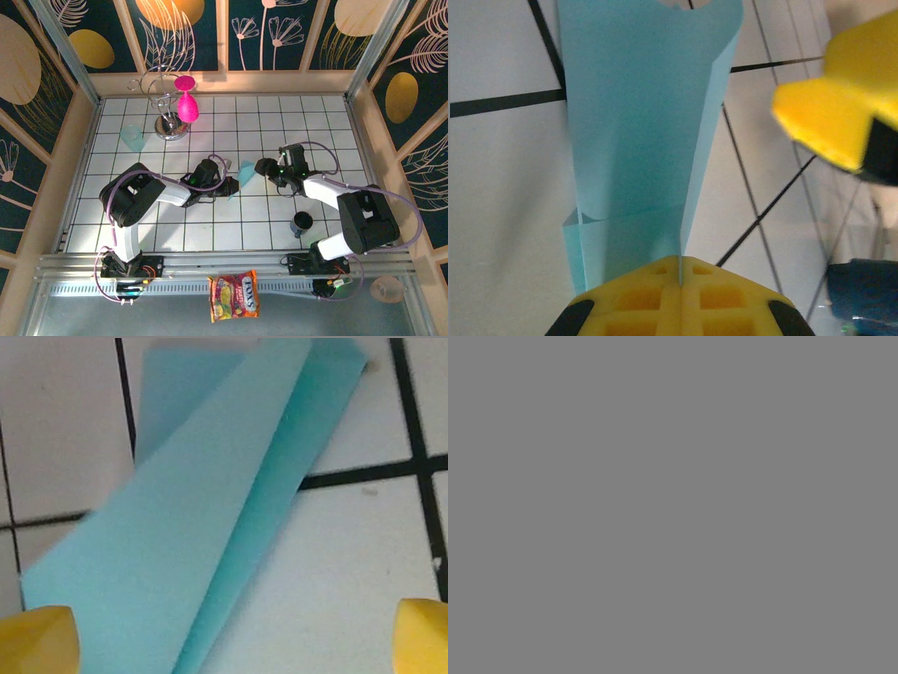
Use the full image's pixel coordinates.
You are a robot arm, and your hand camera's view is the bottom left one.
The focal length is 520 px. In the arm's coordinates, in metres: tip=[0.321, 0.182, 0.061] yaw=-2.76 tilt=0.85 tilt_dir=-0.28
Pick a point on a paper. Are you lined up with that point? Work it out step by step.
Paper: pixel (196, 538)
Going straight down, the gripper lands at: (364, 576)
Error right in the image ≈ -0.053 m
Error up in the image ≈ 0.005 m
Image right, in the arm's axes = (cos(yaw), sin(yaw)) = (cos(-2.76), sin(-2.76)) = (-0.928, -0.372)
Image up, in the arm's axes = (-sin(yaw), cos(yaw)) = (0.372, -0.928)
Move = error right × image right + error up × image up = -0.053 × (-0.928, -0.372) + 0.005 × (0.372, -0.928) = (0.051, 0.015) m
Goal = tip + move = (0.321, 0.182) + (0.051, 0.015) = (0.372, 0.197) m
Distance to move = √(0.051² + 0.015²) = 0.053 m
Lined up (within 0.02 m)? 0.053 ≥ 0.02, so no
